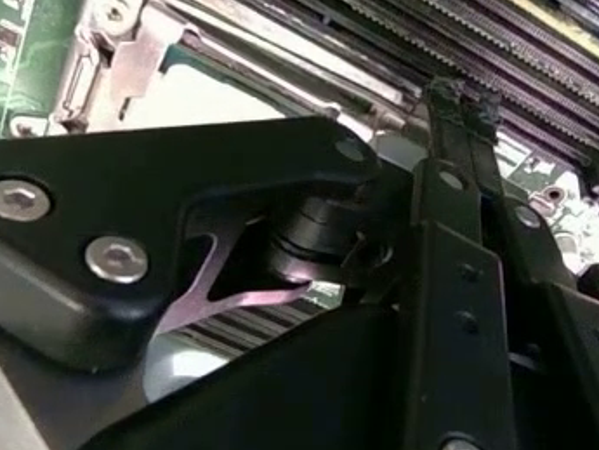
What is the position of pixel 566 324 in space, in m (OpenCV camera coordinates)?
(0.035, 0.013, 0.088)

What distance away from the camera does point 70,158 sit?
0.09m

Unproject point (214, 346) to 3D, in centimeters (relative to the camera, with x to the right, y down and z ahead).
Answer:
(-2.7, 4.0, 23.8)

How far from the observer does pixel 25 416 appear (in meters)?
0.07

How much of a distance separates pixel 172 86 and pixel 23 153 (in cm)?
8.4

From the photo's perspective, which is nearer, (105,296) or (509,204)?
(105,296)

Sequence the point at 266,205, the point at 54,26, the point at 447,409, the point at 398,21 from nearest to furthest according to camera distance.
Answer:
1. the point at 447,409
2. the point at 266,205
3. the point at 398,21
4. the point at 54,26

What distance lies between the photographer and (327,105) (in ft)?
0.52

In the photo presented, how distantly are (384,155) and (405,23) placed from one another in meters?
0.03

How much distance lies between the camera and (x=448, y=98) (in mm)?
148

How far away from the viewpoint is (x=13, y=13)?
0.550 feet

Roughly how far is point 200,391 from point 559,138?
11.6 cm

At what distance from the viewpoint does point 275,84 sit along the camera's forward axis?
160 mm

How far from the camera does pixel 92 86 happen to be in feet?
0.56

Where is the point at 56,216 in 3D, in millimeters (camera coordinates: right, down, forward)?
(-26, -1, 78)

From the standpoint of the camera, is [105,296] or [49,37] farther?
[49,37]

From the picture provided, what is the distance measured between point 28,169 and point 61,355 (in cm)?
2.2

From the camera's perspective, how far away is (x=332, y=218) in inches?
4.22

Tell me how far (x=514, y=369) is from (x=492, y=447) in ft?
0.08

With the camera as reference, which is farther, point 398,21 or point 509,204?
point 398,21

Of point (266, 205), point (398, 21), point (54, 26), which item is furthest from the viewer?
point (54, 26)

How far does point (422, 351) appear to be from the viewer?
0.07 m

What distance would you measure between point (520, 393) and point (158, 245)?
47 millimetres
